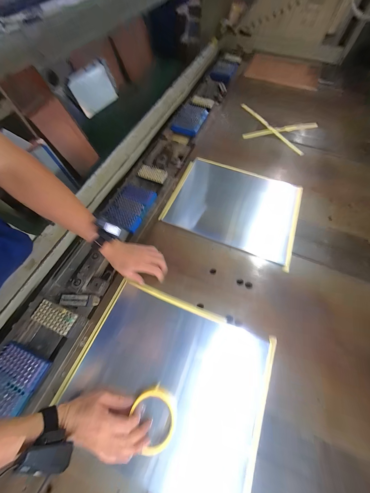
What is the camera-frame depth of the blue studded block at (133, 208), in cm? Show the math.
Opposite edges: (143, 187), (118, 226)
True span parallel to the image plane ≈ 15.8 cm
Apparent span = √((143 − 118)² + (226 − 187)²) = 46 px
Focal length ≈ 180 px
Distance = focal length × true span / apparent span = 180 × 15.8 / 46 = 61.8 cm
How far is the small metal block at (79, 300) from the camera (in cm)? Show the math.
Opposite edges: (59, 300), (99, 301)
True span parallel to the image plane ≈ 11.0 cm
Apparent span = √((99 − 59)² + (301 − 300)²) = 40 px
Distance = focal length × true span / apparent span = 180 × 11.0 / 40 = 49.5 cm
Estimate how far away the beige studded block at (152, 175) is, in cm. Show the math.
Opposite edges: (138, 170), (166, 178)
True span parallel to the image plane ≈ 11.1 cm
Apparent span = √((166 − 138)² + (178 − 170)²) = 29 px
Distance = focal length × true span / apparent span = 180 × 11.1 / 29 = 68.9 cm
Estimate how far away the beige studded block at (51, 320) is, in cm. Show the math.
Opposite edges: (36, 307), (72, 326)
True span parallel to the image plane ≈ 10.2 cm
Apparent span = √((72 − 36)² + (326 − 307)²) = 41 px
Distance = focal length × true span / apparent span = 180 × 10.2 / 41 = 44.8 cm
